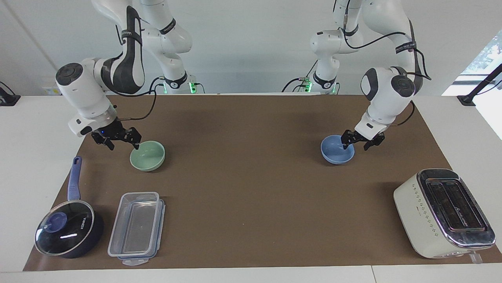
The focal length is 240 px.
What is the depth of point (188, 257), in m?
0.801
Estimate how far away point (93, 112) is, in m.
0.687
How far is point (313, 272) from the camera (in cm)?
77.8
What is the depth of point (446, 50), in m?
1.819
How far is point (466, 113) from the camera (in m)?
1.219
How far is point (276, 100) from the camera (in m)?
1.234
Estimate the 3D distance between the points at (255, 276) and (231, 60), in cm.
148.1
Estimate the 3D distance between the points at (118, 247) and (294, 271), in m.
0.587
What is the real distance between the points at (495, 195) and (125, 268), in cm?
140.3
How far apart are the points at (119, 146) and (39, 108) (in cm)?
49.5
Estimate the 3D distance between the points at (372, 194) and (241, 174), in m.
0.519
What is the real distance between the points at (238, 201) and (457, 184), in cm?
73.7
